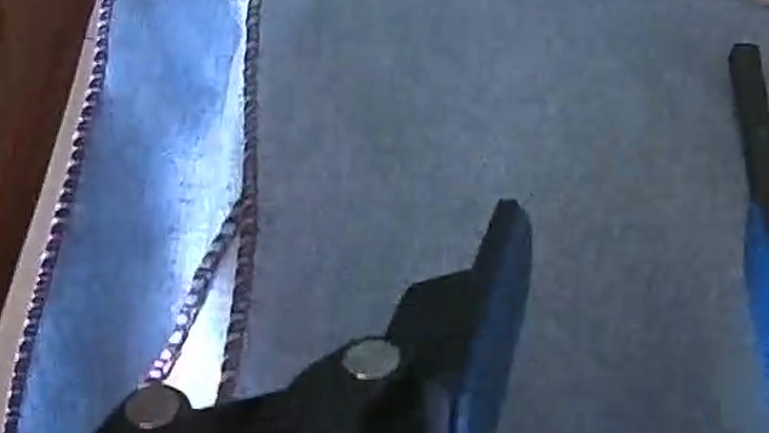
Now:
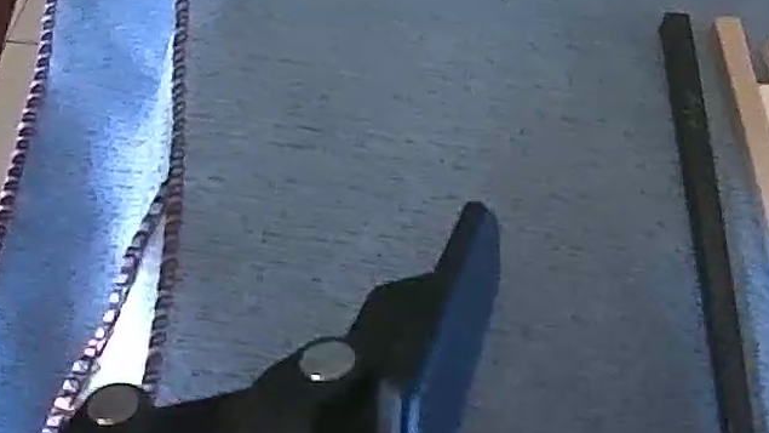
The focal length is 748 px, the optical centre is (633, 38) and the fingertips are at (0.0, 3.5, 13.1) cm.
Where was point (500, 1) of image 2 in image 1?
[571, 25]
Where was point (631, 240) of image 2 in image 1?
[693, 267]
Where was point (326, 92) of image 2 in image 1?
[399, 114]
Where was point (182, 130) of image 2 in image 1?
[254, 149]
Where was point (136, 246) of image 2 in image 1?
[206, 267]
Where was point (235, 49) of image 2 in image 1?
[308, 66]
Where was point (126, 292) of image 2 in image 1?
[195, 314]
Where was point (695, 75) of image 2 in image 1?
[764, 106]
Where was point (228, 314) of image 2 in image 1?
[303, 340]
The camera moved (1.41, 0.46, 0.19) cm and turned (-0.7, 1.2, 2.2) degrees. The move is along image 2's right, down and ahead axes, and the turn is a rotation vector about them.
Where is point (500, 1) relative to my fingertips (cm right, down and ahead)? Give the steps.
Match in image 1: (571, 25)
Lens distortion: small
Without the rotation = (571, 25) rotated by (0.7, -1.2, -2.2) degrees = (555, 19)
Disparity in x = 555 - 500 = 55 px
Pixels from centre = 555 - 633 = -78 px
Depth = (focal length * move right - pixels from centre * move ahead) / disparity = (748 * 1.41 - (-78) * 0.19) / 55 = (1054.68 - (-14.82)) / 55 = 1069.5 / 55 = 19.4 cm
Right of the camera = (x - centre x) * depth / focal length = (500 - 633) * 19.4 / 748 = -3.4 cm
Down from the camera = (y - centre y) * depth / focal length = (1 - 38) * 19.4 / 748 = -1.0 cm
From the fingertips = (right, down, depth) - fingertips = (-3.4, -1.0, 19.4) - (0.0, 3.5, 13.1) = (-3.4, -4.5, 6.3) cm
Between the fingers? no
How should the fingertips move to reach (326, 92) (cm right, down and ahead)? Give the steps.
Match in image 1: (399, 114)
Lens distortion: too large to triangulate
Depth ~ 15.2 cm
Right of the camera ~ -6.6 cm
Down from the camera ~ 1.2 cm
From the fingertips = (right, down, depth) - fingertips = (-6.6, 1.2, 15.2) - (0.0, 3.5, 13.1) = (-6.6, -2.3, 2.1) cm
Between the fingers? no
